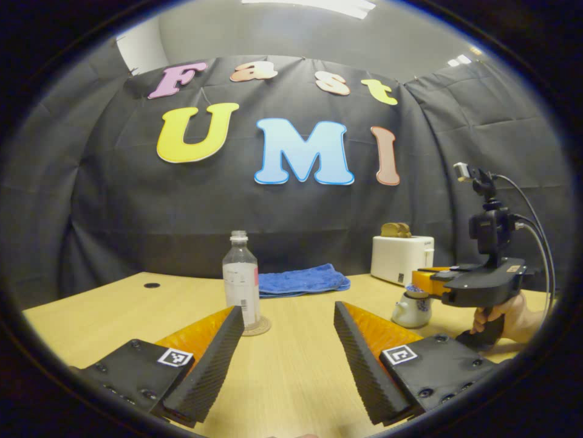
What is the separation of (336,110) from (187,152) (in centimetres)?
70.4

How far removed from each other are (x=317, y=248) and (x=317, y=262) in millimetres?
63

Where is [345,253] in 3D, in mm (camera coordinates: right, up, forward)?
(216, -155, 743)

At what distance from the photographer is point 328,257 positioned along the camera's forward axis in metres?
0.733

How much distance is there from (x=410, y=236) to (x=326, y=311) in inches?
16.25

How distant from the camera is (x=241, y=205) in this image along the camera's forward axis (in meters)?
0.689

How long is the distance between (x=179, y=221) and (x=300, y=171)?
1.689ft

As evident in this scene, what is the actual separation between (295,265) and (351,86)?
1104mm

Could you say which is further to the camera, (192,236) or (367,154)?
(367,154)

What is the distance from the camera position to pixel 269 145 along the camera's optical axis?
713 mm

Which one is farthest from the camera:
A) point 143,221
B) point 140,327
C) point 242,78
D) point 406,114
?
point 406,114

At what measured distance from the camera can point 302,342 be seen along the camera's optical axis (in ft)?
0.946

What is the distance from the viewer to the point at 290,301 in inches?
19.74

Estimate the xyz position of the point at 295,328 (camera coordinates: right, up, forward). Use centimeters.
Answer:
(1.0, -25.8, 34.4)

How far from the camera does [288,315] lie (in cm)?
41.1

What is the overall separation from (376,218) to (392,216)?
9.2 centimetres

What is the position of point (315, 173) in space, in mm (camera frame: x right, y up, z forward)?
(94, 202, 731)

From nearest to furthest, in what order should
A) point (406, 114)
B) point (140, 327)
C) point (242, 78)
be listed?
point (140, 327)
point (242, 78)
point (406, 114)

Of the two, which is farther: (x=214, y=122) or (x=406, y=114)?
(x=406, y=114)

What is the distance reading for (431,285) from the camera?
24.8 centimetres

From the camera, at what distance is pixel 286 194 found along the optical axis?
27.97 inches

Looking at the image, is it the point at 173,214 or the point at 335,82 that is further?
the point at 335,82

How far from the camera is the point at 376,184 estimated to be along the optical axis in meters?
0.777
